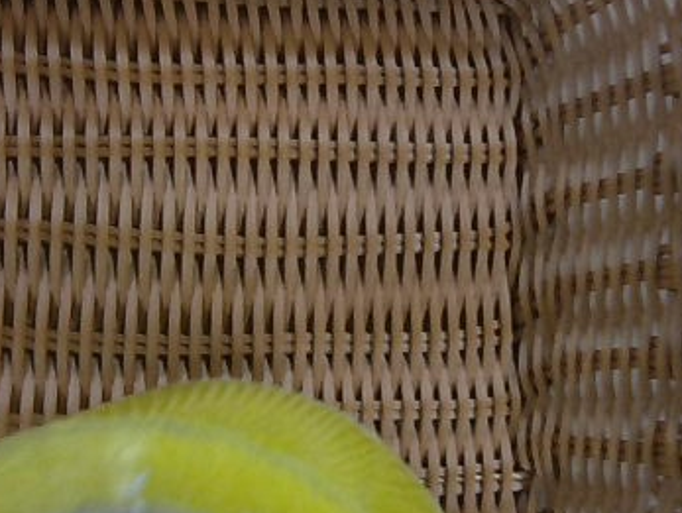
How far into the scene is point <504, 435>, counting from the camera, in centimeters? 26.1 centimeters
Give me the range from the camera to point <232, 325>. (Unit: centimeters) 24.7 centimeters
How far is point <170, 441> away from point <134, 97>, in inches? 4.8 inches
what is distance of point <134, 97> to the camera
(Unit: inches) 9.8 inches
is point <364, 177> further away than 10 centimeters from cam yes
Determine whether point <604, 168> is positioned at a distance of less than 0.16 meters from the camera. no
